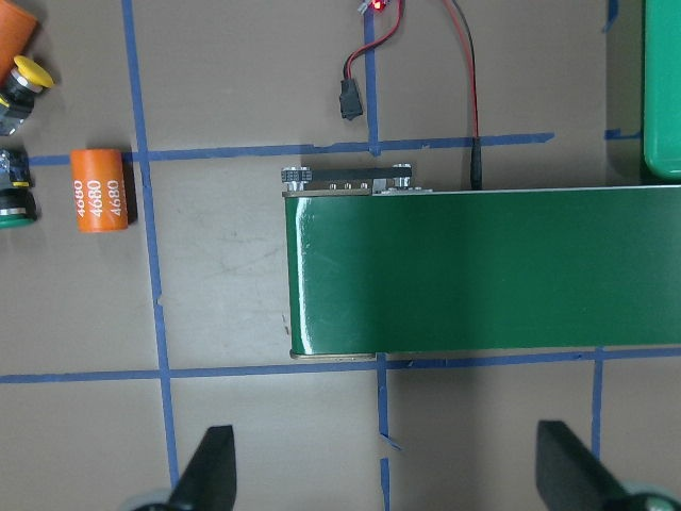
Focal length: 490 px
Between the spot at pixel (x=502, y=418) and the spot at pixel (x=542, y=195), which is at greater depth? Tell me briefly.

The spot at pixel (x=502, y=418) lies farther out.

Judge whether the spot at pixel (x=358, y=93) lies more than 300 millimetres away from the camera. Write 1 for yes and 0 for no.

1

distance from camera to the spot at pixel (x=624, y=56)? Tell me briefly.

It's about 492 millimetres away.

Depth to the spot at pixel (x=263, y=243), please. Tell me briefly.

Roughly 526 millimetres.

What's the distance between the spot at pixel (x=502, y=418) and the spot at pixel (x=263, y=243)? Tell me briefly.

Just about 331 millimetres.

